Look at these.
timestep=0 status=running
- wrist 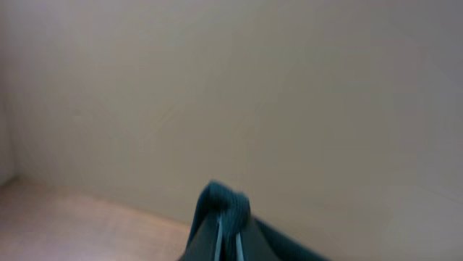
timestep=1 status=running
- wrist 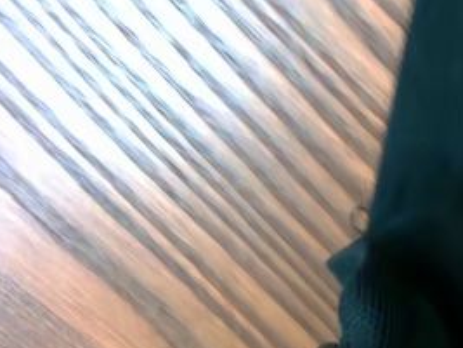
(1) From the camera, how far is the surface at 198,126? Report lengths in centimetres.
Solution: 13.6 centimetres
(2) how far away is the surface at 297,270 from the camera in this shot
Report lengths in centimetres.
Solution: 14.1 centimetres
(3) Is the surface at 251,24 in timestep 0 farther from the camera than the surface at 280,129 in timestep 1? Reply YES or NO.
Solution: YES
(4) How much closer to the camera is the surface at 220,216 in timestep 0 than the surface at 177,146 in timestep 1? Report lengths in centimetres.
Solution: 6.1 centimetres
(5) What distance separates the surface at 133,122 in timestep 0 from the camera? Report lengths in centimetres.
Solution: 50.7 centimetres
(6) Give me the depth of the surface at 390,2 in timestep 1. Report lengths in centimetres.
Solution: 10.5 centimetres
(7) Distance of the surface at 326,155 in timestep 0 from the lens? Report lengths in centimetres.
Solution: 47.2 centimetres
